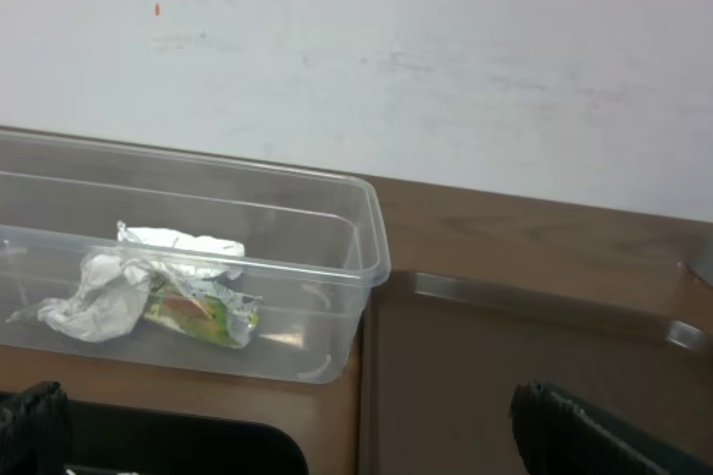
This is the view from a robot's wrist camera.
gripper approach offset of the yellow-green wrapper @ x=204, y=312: 15.7 cm.
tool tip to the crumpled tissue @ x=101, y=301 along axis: 16.0 cm.
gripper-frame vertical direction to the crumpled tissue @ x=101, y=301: Down.
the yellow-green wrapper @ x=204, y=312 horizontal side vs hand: Left.
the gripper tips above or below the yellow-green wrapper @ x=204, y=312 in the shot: Below.
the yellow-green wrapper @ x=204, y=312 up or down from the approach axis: Down.
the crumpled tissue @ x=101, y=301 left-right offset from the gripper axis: Left: 11.0 cm.
